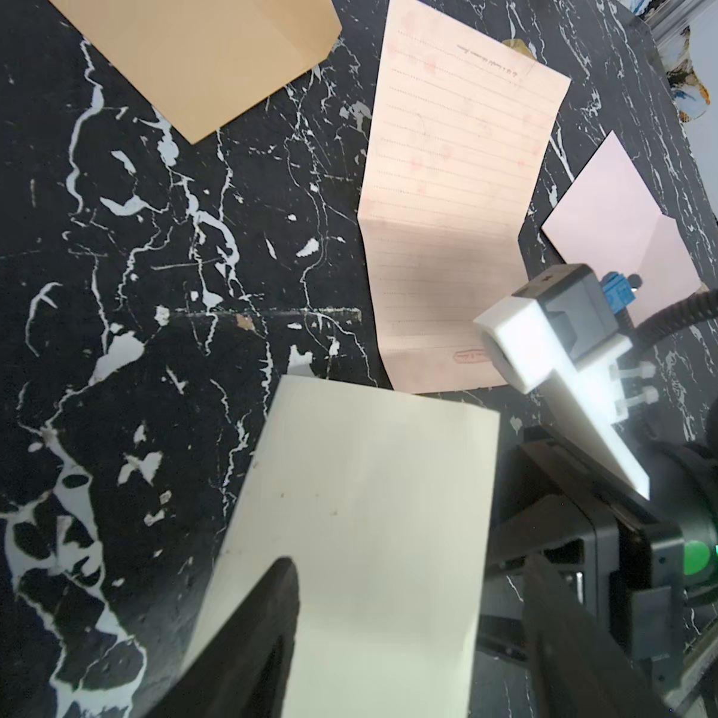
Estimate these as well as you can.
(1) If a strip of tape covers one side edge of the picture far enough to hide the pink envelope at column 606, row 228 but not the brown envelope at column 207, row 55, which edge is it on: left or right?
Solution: right
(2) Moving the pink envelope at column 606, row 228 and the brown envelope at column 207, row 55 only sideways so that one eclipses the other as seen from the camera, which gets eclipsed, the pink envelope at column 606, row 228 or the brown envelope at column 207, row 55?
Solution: the pink envelope
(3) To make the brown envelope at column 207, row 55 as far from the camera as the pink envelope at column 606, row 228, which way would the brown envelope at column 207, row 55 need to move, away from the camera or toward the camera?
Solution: away from the camera
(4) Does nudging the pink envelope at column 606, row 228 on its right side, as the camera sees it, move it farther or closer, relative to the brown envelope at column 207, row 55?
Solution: closer
